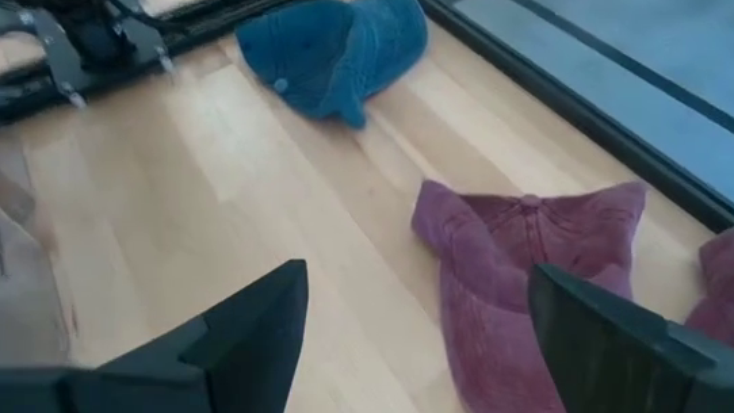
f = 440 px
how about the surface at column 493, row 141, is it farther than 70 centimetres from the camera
No
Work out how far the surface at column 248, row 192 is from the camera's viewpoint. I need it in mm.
424 millimetres
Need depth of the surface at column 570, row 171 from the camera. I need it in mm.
409 millimetres
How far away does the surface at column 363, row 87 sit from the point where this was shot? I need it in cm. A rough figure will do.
47 centimetres
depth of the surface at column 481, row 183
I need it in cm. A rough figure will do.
41 centimetres
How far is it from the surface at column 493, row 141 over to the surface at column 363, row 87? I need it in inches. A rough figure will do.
6 inches
